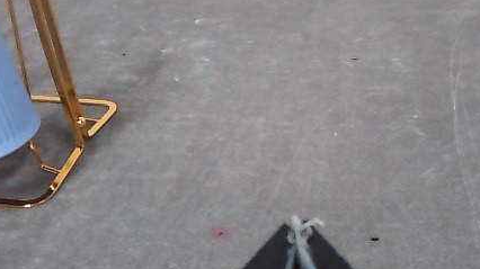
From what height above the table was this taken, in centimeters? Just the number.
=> 21.1
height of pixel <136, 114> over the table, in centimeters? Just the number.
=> 0.0
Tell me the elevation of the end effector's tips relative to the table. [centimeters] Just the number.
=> 11.5
